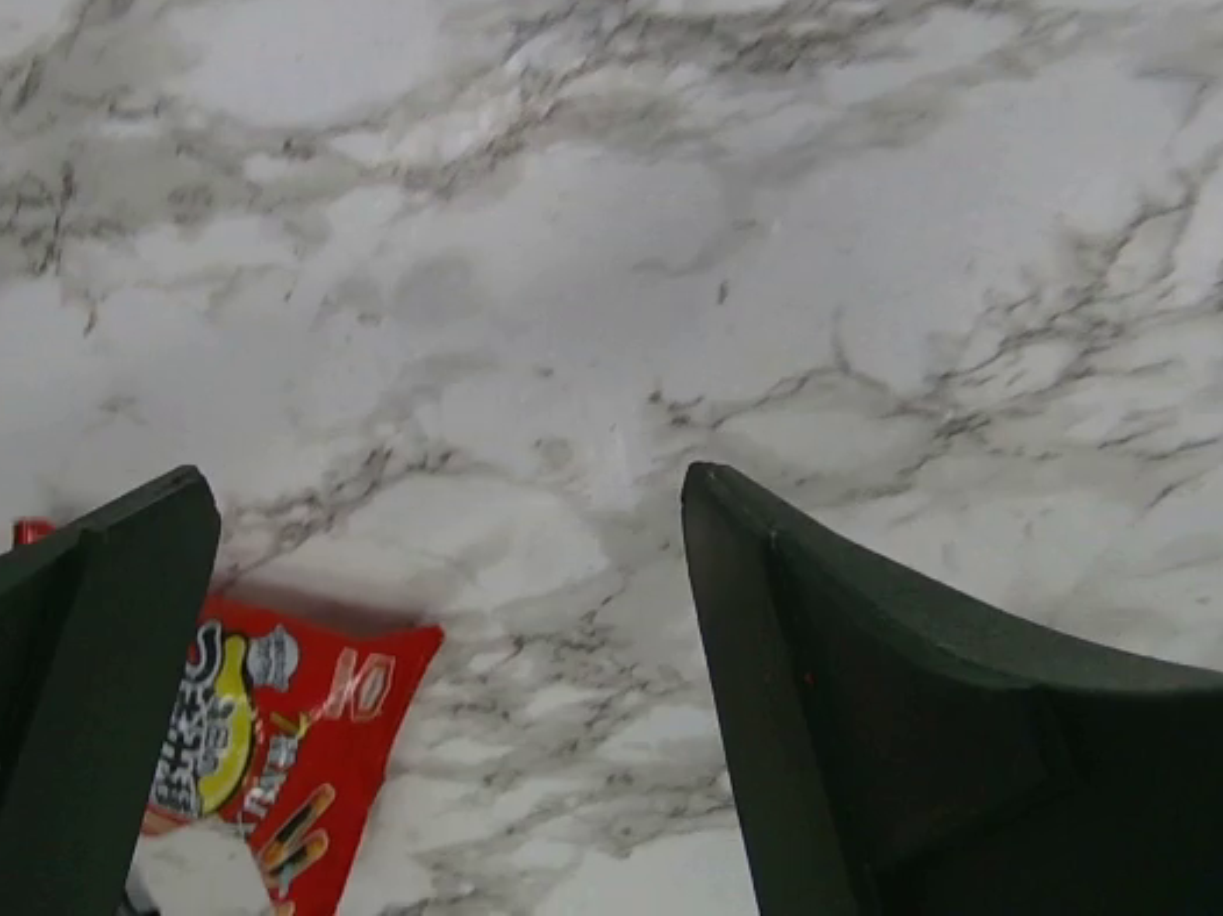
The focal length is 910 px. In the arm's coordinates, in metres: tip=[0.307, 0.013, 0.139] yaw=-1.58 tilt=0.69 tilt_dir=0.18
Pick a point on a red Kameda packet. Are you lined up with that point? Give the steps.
Red Kameda packet: at (289, 707)
Spot straight below the gripper: (528, 349)
Offset right in the image ≈ -0.066 m
Offset up in the image ≈ -0.102 m
Image right, in the arm's axes = (cos(yaw), sin(yaw)) = (cos(-1.58), sin(-1.58)) = (-0.009, -1.000)
Image up, in the arm's axes = (-sin(yaw), cos(yaw)) = (1.000, -0.009)
Move = offset right × image right + offset up × image up = -0.066 × (-0.009, -1.000) + (-0.102) × (1.000, -0.009) = (-0.101, 0.067) m
Goal = tip + move = (0.307, 0.013) + (-0.101, 0.067) = (0.206, 0.080) m
Distance to move = √((-0.101)² + 0.067²) = 0.121 m
Lined up (within 0.02 m)? 0.121 ≥ 0.02, so no
